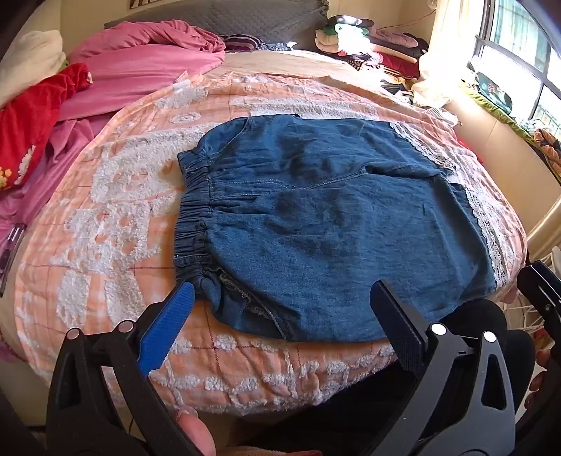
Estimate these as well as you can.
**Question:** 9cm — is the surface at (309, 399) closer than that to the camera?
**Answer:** nope

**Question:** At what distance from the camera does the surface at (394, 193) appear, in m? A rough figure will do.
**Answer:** ~0.25m

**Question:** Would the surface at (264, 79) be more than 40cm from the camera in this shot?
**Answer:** yep

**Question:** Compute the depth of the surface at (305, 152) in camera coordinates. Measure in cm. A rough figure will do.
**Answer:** ~27cm

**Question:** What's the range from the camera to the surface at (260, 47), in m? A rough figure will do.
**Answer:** ~1.36m

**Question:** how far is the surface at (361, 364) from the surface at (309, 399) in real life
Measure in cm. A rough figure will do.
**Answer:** ~7cm

